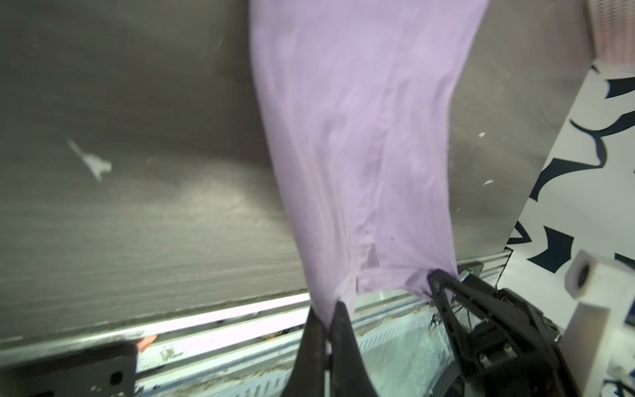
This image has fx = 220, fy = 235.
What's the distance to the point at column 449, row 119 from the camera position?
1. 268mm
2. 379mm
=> 1
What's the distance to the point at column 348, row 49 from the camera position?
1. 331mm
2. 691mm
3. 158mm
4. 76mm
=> 3
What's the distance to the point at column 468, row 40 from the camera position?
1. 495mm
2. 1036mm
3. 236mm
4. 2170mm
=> 3
